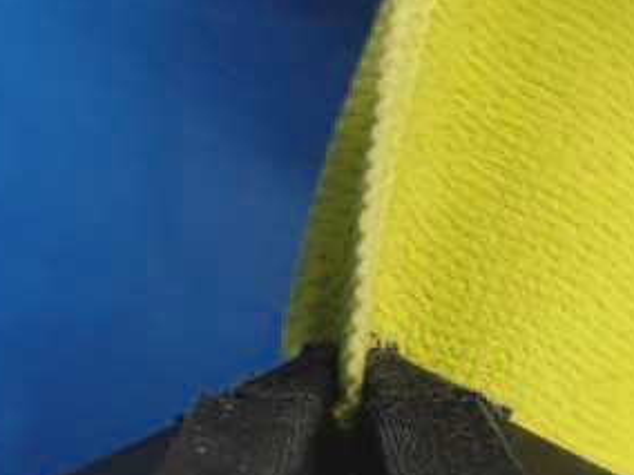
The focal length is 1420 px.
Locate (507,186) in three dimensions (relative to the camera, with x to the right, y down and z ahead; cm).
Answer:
(2.3, -0.6, 17.1)

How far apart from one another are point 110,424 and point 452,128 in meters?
0.053

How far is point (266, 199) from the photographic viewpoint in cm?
17.2

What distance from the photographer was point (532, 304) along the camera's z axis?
17.0cm

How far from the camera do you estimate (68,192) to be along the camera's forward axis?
176mm

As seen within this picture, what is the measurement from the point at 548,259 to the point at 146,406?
0.051m

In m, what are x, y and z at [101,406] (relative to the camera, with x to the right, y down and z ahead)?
(-0.025, 0.020, 0.164)

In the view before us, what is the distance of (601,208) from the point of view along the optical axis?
17.2 cm

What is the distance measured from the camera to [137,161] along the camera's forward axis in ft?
0.581

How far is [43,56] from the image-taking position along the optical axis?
18.5cm

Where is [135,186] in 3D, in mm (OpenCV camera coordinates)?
(-22, -6, 176)

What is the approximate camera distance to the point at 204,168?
0.575 feet

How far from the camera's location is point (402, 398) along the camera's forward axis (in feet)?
0.427

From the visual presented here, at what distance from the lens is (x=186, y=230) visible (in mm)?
172

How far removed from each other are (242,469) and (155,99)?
86 mm

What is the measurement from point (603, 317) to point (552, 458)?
0.068 meters

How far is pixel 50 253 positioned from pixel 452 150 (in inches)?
1.97

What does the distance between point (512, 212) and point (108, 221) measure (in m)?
0.049
